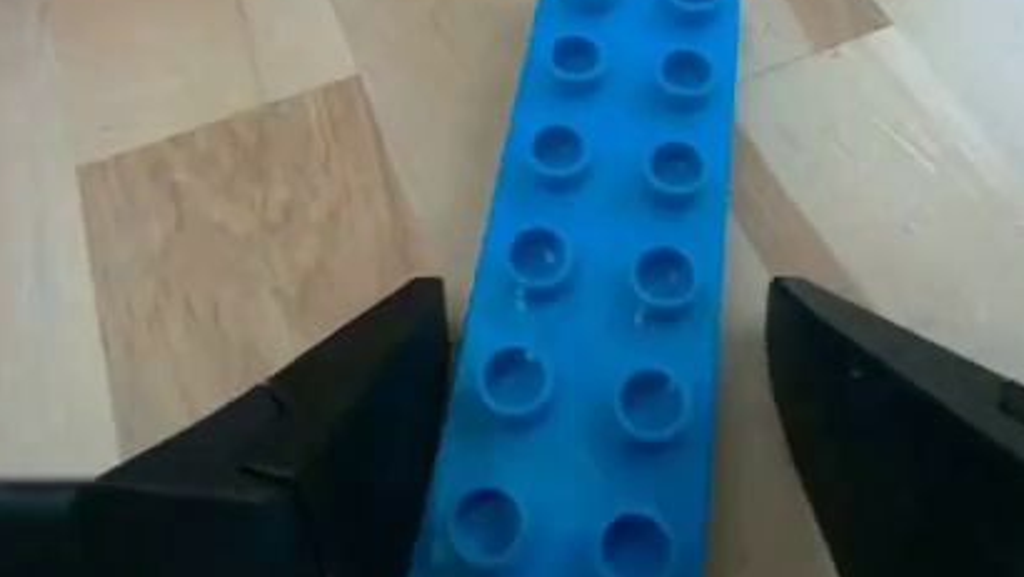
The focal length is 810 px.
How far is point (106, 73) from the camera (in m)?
0.131
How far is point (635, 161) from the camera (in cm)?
10.9
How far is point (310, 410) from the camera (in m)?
0.068
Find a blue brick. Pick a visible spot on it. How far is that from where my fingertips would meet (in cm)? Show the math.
Where the fingertips would meet: pixel (614, 321), depth ≈ 11.0 cm
Blue brick: pixel (570, 493), depth ≈ 8.8 cm
Ahead = object depth − fingertip depth = 8.8 − 11.0 = -2.2 cm
Right of the fingertips ≈ -0.7 cm
Down from the fingertips ≈ 1.5 cm
Total distance = √(ahead² + right² + down²) = √((-2.2)² + (-0.7)² + 1.5²) = 2.8 cm
